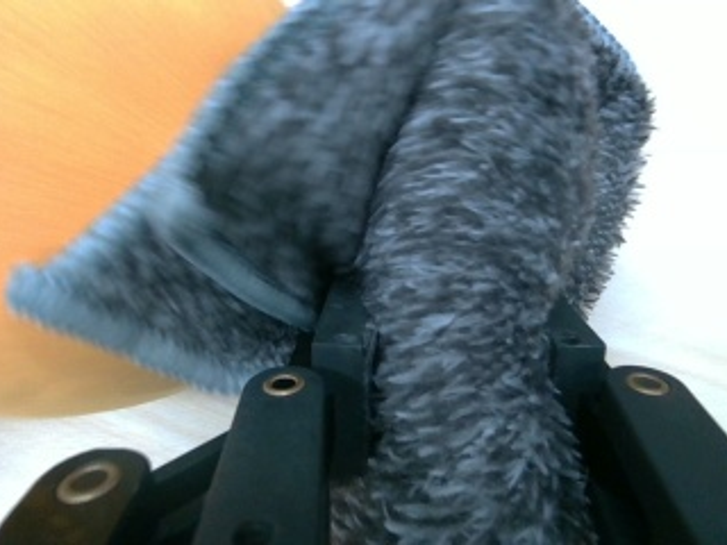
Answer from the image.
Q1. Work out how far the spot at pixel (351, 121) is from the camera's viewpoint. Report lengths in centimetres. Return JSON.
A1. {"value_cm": 8.3}

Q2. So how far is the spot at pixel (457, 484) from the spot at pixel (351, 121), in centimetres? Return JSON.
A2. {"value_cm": 5.8}

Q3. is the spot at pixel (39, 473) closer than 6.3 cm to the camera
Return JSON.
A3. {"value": false}

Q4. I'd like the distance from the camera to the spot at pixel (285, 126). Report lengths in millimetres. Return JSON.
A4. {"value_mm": 81}

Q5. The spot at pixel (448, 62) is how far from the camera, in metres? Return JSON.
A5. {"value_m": 0.080}

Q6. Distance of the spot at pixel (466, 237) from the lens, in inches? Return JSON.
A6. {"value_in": 2.9}

